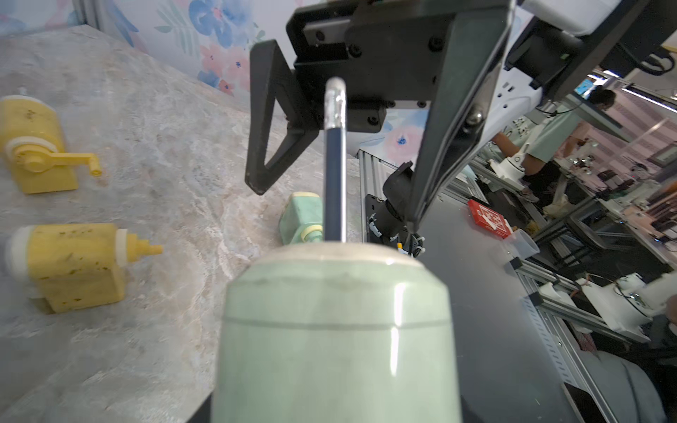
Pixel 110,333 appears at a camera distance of 9.4 in.
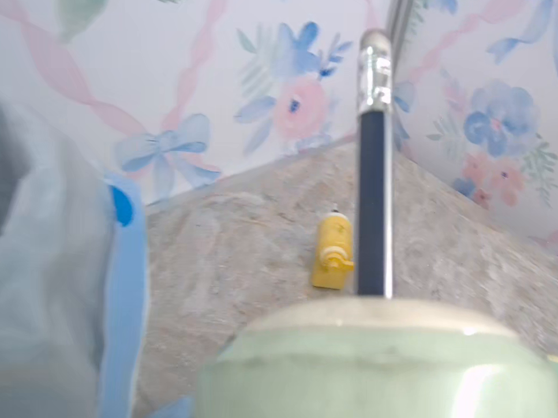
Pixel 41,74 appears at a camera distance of 20.6 in.
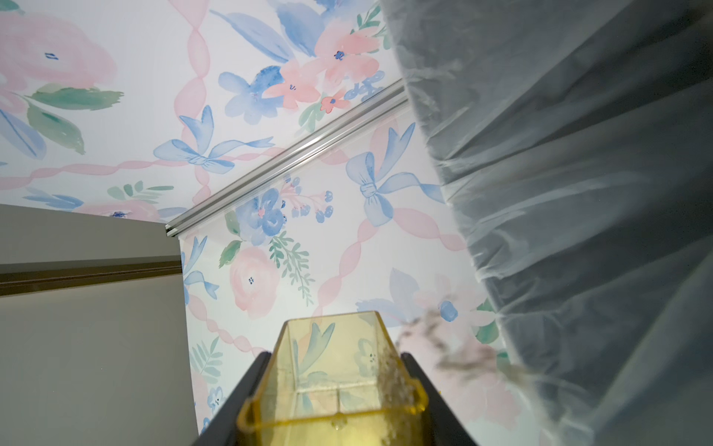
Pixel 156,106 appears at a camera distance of 13.7 in.
